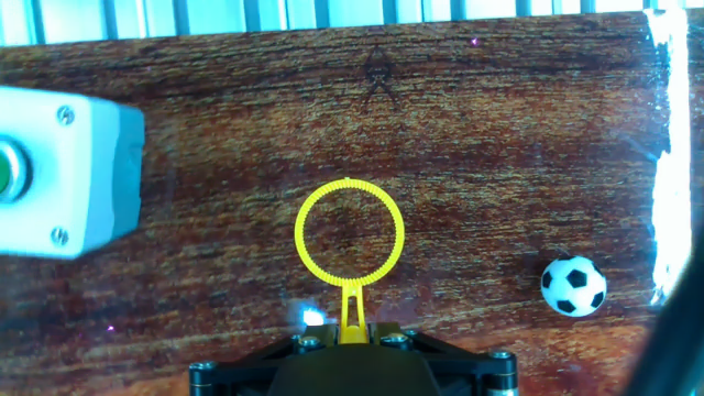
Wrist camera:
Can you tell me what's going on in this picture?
A black gripper holds a yellow ring with a short handle over a dark brown wood-grain surface, with a small black and white ball to the right and a pale box with a round button to the left.
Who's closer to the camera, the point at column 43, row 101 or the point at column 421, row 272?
the point at column 43, row 101
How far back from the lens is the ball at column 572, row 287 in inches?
11.1 in
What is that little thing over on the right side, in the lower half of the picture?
It's a small ball patterned like a soccer ball.
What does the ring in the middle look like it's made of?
It looks like it's made of plastic.
